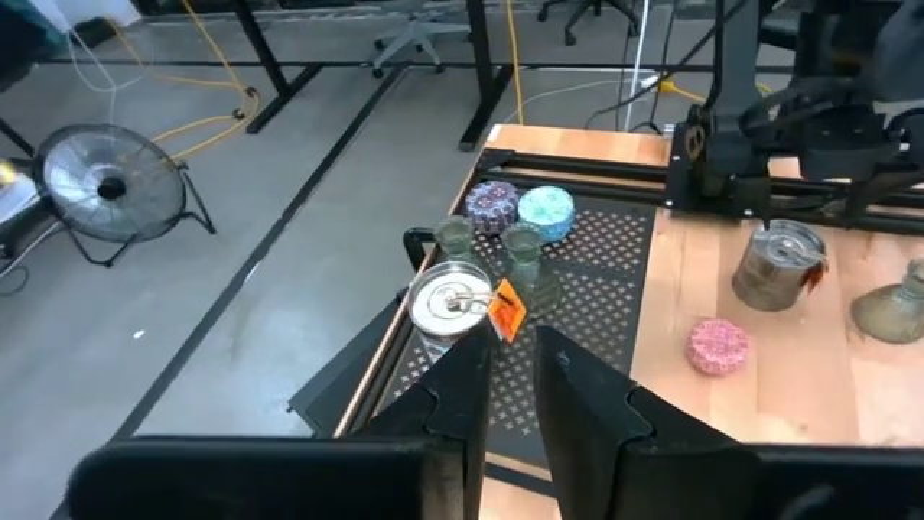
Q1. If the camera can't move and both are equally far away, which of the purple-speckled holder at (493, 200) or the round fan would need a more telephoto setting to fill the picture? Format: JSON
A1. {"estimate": "the purple-speckled holder"}

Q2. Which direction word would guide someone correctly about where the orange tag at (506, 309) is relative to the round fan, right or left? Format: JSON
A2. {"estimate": "right"}

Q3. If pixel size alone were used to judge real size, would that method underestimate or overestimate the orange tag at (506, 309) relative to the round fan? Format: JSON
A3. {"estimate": "overestimate"}

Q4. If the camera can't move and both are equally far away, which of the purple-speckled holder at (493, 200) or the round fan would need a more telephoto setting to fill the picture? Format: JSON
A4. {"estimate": "the purple-speckled holder"}

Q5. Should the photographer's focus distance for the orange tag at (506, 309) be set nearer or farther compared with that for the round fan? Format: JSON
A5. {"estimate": "nearer"}

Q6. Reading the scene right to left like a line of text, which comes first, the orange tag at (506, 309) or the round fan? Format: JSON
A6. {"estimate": "the orange tag"}

